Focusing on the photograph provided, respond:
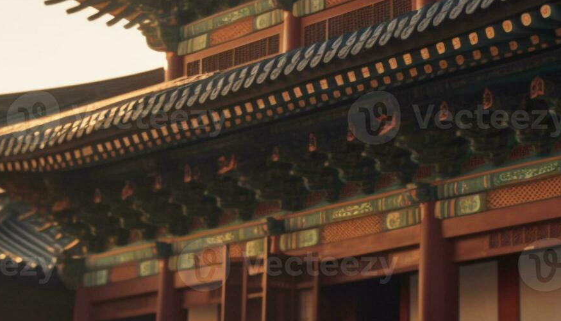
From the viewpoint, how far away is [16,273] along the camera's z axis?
2230 cm

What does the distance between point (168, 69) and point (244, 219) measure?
3.62 metres

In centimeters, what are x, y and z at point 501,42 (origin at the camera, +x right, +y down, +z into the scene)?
(213, -114, 1243)

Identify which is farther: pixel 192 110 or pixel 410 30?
pixel 192 110

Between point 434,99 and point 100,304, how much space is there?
26.1 ft

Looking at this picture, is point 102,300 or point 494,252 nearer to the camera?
point 494,252

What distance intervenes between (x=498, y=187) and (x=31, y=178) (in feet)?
27.5

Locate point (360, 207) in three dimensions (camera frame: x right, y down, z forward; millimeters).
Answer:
(976, 578, 15933)

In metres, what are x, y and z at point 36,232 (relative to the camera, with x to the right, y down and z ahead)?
(-4.66, 1.38, 25.07)

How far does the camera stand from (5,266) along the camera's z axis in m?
22.3

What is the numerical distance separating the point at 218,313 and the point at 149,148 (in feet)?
9.17

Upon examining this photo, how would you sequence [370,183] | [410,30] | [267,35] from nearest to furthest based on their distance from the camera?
[410,30] → [370,183] → [267,35]

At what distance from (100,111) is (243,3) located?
3027 millimetres

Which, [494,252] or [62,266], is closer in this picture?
[494,252]

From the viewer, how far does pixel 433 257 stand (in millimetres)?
14649

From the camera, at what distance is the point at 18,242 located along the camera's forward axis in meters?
24.1

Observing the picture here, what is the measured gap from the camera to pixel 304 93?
47.9 feet

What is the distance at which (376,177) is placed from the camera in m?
15.8

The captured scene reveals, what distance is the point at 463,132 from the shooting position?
14.1 metres

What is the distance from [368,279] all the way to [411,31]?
4.51 metres

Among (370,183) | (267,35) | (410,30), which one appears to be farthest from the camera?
(267,35)

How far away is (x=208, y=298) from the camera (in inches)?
710

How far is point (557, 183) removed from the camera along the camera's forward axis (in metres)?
13.6
